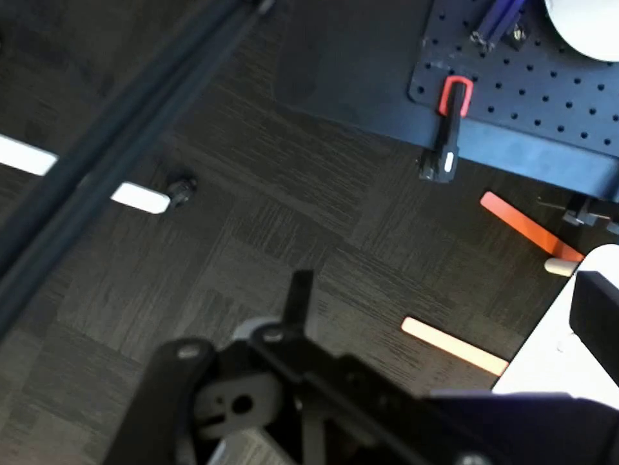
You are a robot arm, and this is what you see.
How long would a straight line from the spot at pixel 99,66 to the white table @ 556,356 be (meters)? Number only.
Answer: 1.29
how far is the spot at pixel 485,140 from the spot at pixel 100,79 in real life
In meters, please. Number only.
Answer: 1.16
Which one is deeper in the image, the white table @ 556,356 or the spot at pixel 232,220?
Answer: spot at pixel 232,220
Is the spot at pixel 99,66 nearer the camera than the spot at pixel 485,140, or is it the reverse?
Answer: spot at pixel 485,140
Depth reading at the spot at pixel 433,248 (meters)? Number only.
Answer: 1.29
